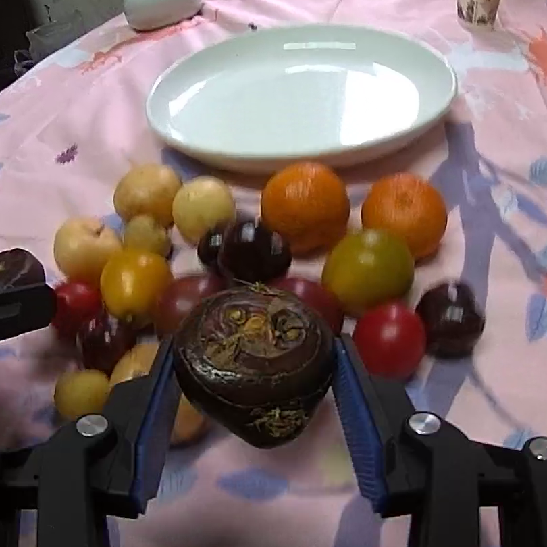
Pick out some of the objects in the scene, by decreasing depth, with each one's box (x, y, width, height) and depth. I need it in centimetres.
white oval plate: [146, 24, 311, 150]; 34.6 cm
pale yellow fruit: [113, 163, 69, 65]; 24.2 cm
pale yellow fruit: [172, 176, 64, 68]; 22.5 cm
pale yellow fruit: [123, 214, 49, 44]; 22.4 cm
pale yellow fruit: [53, 217, 69, 69]; 20.9 cm
yellow cherry tomato: [100, 249, 73, 78]; 18.8 cm
pale yellow fruit: [54, 370, 58, 50]; 15.4 cm
pale yellow fruit: [111, 342, 48, 44]; 15.2 cm
red cherry tomato: [353, 302, 73, 78]; 15.2 cm
pale yellow fruit: [170, 396, 39, 50]; 14.6 cm

